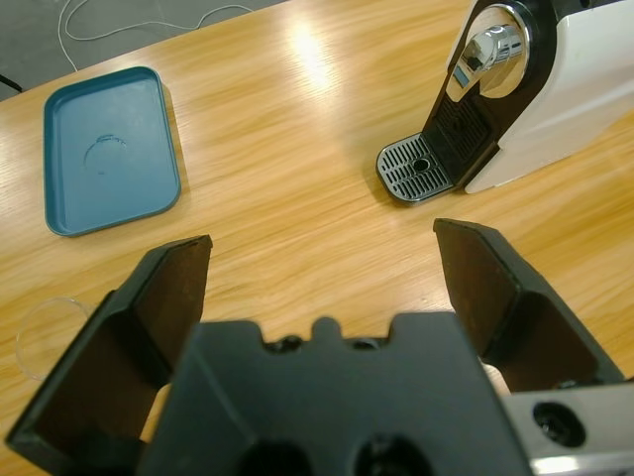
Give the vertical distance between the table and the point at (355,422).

29.9 cm

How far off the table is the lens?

34.6 cm

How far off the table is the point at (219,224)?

0.0 cm

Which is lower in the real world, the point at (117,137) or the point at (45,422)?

the point at (117,137)

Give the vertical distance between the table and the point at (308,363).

29.2 cm

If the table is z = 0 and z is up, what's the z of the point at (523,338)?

26.3 cm

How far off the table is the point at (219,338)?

28.8 cm

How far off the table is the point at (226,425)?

29.8 cm

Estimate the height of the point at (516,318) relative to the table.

26.6 cm

